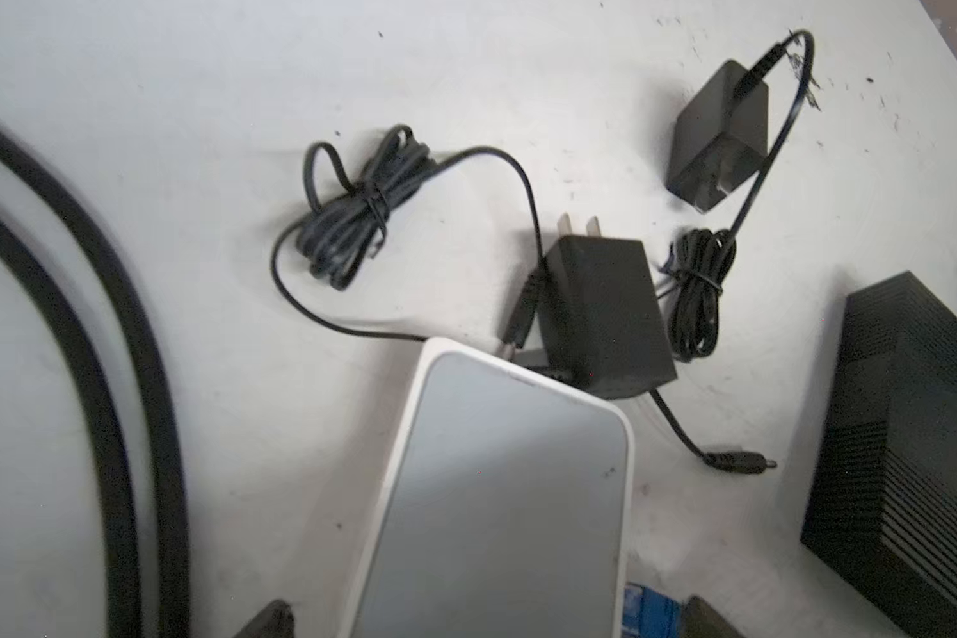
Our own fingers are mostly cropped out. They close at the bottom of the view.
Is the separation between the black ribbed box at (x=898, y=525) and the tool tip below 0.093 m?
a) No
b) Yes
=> a) No
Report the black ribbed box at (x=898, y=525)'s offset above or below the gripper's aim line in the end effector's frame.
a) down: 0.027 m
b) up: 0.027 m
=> a) down: 0.027 m
